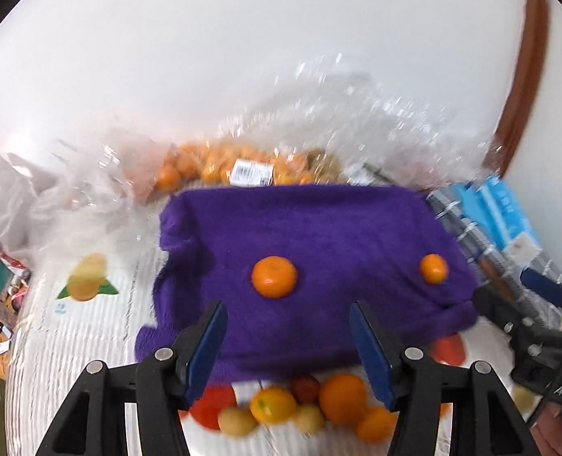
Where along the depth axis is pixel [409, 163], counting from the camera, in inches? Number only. 16.3
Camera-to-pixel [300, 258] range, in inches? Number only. 10.7
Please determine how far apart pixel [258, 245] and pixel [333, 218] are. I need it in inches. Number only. 4.3
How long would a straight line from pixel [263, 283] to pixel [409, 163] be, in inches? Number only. 14.3
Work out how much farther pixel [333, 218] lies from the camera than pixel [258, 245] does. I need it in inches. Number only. 1.8
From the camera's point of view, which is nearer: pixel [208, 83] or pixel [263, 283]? pixel [263, 283]
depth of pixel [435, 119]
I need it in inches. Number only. 16.8
